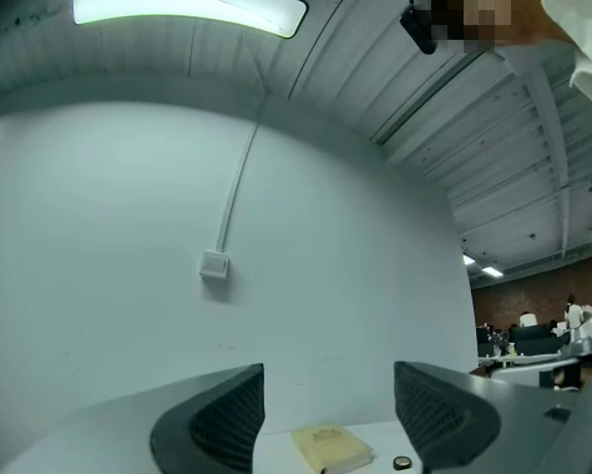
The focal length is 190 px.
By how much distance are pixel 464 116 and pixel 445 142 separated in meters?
0.294

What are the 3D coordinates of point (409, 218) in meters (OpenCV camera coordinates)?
(0.811, -0.156, 1.216)

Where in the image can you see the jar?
(401, 462)

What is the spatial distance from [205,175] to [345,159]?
33.90 inches

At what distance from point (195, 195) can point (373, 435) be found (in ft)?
3.733

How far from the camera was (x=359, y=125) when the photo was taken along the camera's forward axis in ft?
4.606

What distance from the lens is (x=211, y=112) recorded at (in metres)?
1.000

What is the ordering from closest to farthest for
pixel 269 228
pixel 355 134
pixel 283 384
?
pixel 283 384, pixel 269 228, pixel 355 134

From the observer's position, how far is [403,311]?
85.6 cm

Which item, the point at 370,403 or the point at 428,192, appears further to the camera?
the point at 428,192

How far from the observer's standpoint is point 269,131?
1.076 meters

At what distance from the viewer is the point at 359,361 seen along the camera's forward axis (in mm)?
667

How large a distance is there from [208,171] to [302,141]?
0.589m

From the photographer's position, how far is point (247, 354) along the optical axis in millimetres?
569

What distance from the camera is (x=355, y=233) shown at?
962 millimetres

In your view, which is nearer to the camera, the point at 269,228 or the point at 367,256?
the point at 269,228

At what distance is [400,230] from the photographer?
1.123m

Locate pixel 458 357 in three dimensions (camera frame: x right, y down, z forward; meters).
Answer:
(1.147, 0.842, 0.857)
